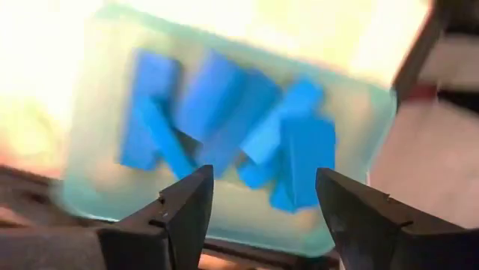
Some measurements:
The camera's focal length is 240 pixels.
end effector move to the blue rectangular block at (148,112) (L/R, U/D, F/B) (millimetres; use signs: + is right and up and forward) = (-78, +13, +75)
the on-edge blue block at (303,97) height off gripper centerline, wrist view (millimetres; use signs: + is up) = +19
sideways alignment to the on-edge blue block at (303,97) (millimetres; positive means right) = +39
the on-edge blue block at (303,97) distance along gripper axis (millimetres) = 97
